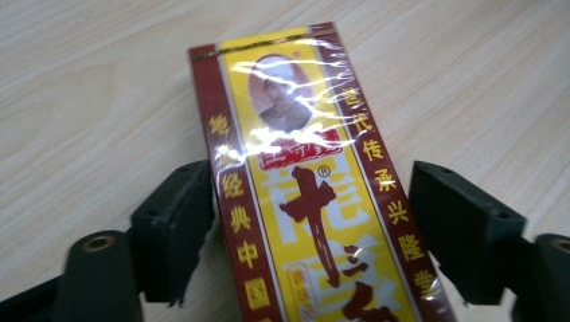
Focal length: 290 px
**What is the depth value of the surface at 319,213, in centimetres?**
About 9.1 centimetres from the camera.

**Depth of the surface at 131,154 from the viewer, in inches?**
4.8 inches from the camera.

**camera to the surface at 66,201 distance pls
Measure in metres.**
0.113 metres, roughly.

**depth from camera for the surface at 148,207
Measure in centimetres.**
That's 6.7 centimetres.

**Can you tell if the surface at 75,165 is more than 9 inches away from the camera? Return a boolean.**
false

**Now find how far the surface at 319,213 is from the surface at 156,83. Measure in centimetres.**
~9.6 centimetres

